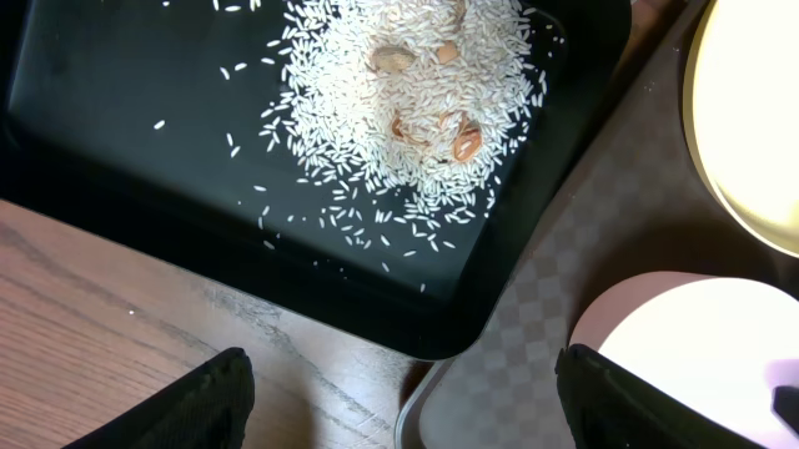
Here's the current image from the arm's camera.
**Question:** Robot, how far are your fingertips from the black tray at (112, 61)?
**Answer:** 20.8 cm

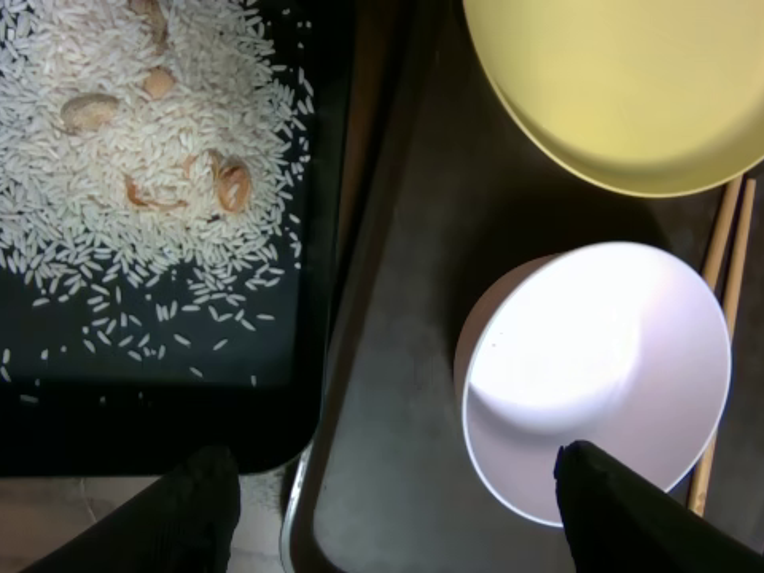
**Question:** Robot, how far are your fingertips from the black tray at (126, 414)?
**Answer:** 15.6 cm

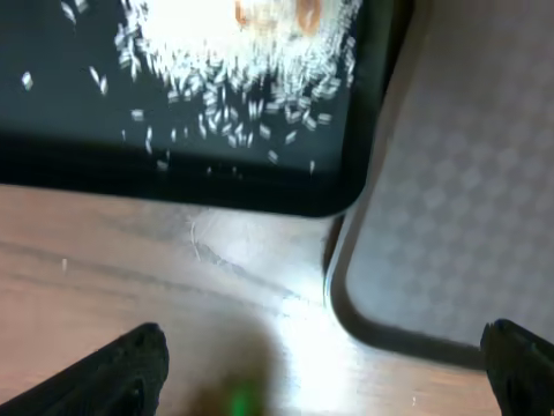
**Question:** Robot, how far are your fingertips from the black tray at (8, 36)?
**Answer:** 22.6 cm

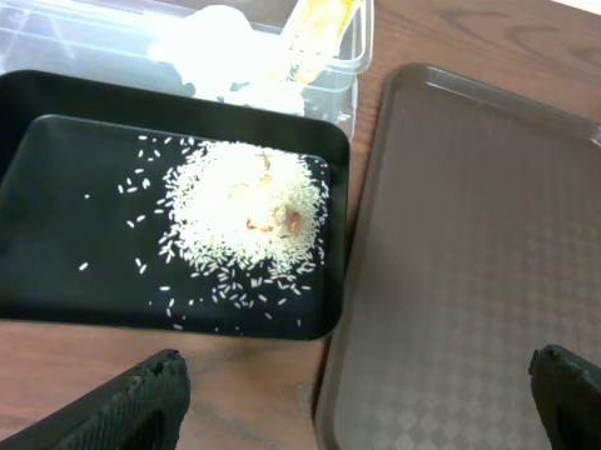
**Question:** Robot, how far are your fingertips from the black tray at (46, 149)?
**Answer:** 34.8 cm

